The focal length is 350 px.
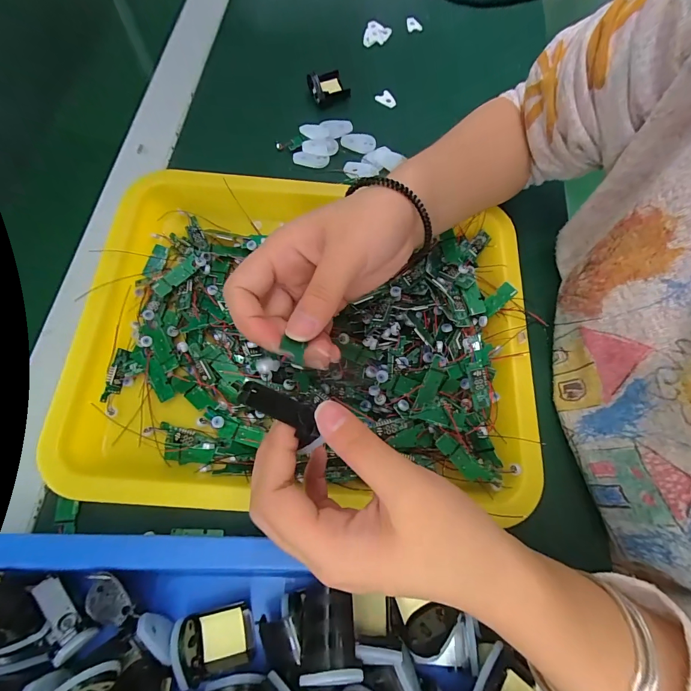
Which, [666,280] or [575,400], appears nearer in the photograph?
[666,280]

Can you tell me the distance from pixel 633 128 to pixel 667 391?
0.503 ft

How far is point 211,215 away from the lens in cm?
31.8

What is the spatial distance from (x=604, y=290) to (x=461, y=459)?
0.145 m

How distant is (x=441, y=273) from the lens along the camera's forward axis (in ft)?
0.957

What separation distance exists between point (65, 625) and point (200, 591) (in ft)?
0.222

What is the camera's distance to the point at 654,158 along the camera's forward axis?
20.5cm

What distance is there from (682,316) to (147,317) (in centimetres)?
34.6

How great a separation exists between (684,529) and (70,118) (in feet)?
3.082

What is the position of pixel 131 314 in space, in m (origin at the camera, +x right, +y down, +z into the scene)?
(-0.172, -0.025, 0.281)

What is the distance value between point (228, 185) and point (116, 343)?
159mm

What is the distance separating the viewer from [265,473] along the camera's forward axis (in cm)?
14.8

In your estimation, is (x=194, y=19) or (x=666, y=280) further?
(x=194, y=19)

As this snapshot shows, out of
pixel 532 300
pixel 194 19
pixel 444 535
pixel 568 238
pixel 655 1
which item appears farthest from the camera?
pixel 194 19

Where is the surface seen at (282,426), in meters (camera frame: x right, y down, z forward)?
(-0.029, 0.037, 0.158)

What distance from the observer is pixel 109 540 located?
0.202 metres

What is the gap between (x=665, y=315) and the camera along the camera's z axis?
0.635 ft

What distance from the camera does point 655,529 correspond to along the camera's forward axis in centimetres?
20.7

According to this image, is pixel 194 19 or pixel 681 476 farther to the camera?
pixel 194 19

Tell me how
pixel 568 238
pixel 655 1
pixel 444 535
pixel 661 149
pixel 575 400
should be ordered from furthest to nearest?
pixel 568 238 → pixel 575 400 → pixel 661 149 → pixel 655 1 → pixel 444 535

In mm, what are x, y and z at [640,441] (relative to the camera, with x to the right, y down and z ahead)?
(177, 58, 209)

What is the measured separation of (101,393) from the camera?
0.840ft

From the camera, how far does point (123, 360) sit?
270mm
